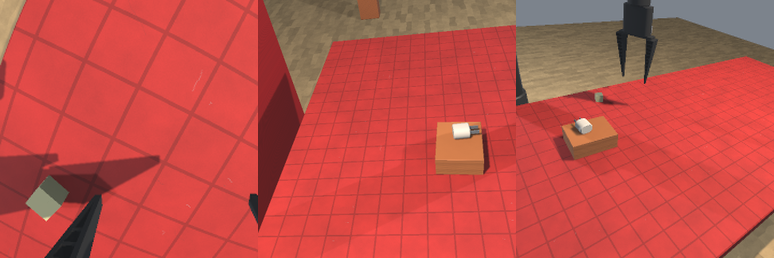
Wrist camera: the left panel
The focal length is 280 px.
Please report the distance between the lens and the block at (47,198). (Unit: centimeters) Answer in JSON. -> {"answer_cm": 19.1}
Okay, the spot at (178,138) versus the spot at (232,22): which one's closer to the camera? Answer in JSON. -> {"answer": "spot at (232,22)"}
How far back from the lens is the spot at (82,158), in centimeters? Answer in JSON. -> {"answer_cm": 20.1}
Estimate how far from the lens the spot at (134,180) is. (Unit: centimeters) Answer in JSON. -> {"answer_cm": 20.2}
